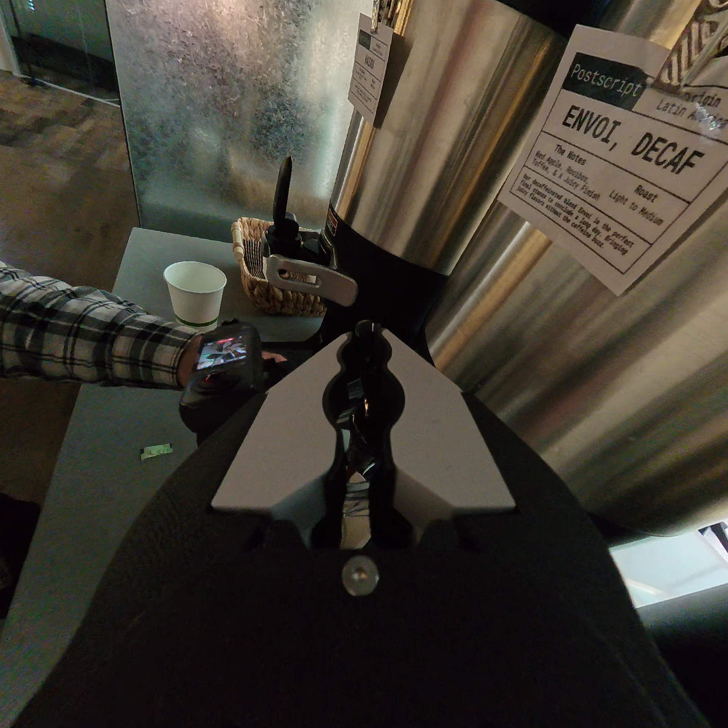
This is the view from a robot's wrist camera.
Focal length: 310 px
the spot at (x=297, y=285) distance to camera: 36 centimetres
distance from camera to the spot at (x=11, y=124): 298 centimetres
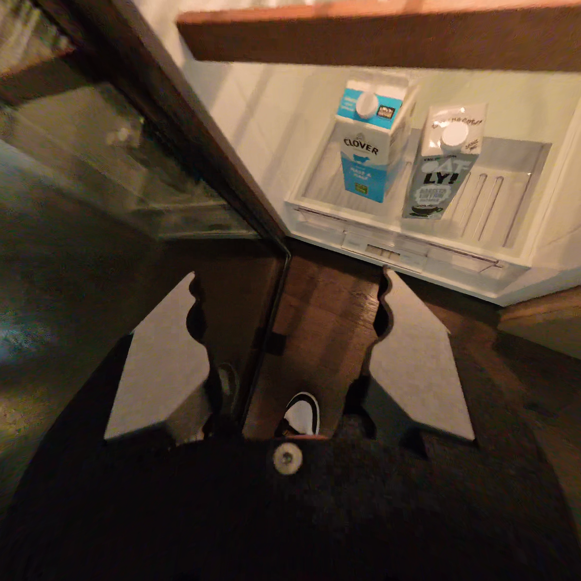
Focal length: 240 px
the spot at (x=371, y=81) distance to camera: 36 centimetres
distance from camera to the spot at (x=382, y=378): 7 centimetres
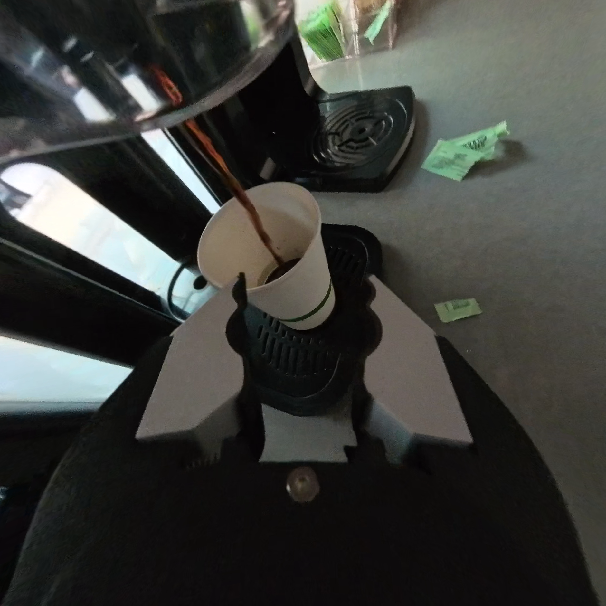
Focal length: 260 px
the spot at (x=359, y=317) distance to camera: 24 centimetres
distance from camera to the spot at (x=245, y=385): 7 centimetres
